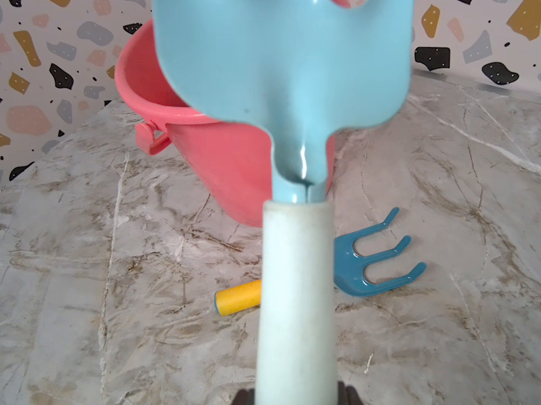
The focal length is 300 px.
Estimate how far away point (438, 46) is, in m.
0.468
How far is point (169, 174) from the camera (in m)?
0.455
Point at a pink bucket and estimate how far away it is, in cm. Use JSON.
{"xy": [226, 150], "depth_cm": 25.3}
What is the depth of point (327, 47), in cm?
7.4
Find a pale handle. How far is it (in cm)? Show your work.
Pixel: (299, 386)
Endpoints: (257, 352), (335, 353)
Apparent span = √((335 - 257)² + (353 - 352)²) = 78 px
True span ≈ 1.9 cm
Depth = focal length × true span / apparent span = 300 × 1.9 / 78 = 7.3 cm
